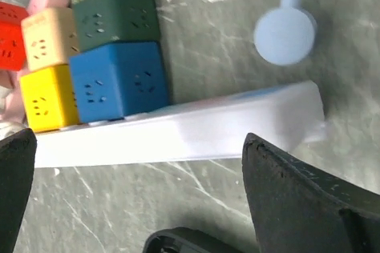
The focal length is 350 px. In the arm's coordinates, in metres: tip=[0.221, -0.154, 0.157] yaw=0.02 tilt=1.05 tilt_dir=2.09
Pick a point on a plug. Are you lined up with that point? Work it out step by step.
Plug: pixel (286, 36)
Spot straight below the gripper: (207, 128)
Gap right in the image ≈ 0.025 m
Gap up in the image ≈ 0.055 m
Image right, in the arm's axes = (cos(yaw), sin(yaw)) = (cos(0.02), sin(0.02)) = (1.000, 0.020)
Image up, in the arm's axes = (-sin(yaw), cos(yaw)) = (-0.020, 1.000)
Move = gap right × image right + gap up × image up = 0.025 × (1.000, 0.020) + 0.055 × (-0.020, 1.000) = (0.024, 0.056) m
Target = tip + move = (0.221, -0.154) + (0.024, 0.056) = (0.245, -0.098) m
Length of the move = √(0.024² + 0.056²) = 0.061 m
Lined up (within 0.02 m)? 0.061 ≥ 0.02, so no
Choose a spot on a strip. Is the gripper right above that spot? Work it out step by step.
Strip: pixel (175, 136)
Spot straight below the gripper: (207, 128)
Gap right in the image ≈ -0.024 m
Gap up in the image ≈ -0.007 m
Image right, in the arm's axes = (cos(yaw), sin(yaw)) = (cos(0.02), sin(0.02)) = (1.000, 0.020)
Image up, in the arm's axes = (-sin(yaw), cos(yaw)) = (-0.020, 1.000)
Move = gap right × image right + gap up × image up = -0.024 × (1.000, 0.020) + (-0.007) × (-0.020, 1.000) = (-0.024, -0.007) m
Target = tip + move = (0.221, -0.154) + (-0.024, -0.007) = (0.197, -0.161) m
Length of the move = √((-0.024)² + (-0.007)²) = 0.025 m
Lined up (within 0.02 m)? 0.025 ≥ 0.02, so no
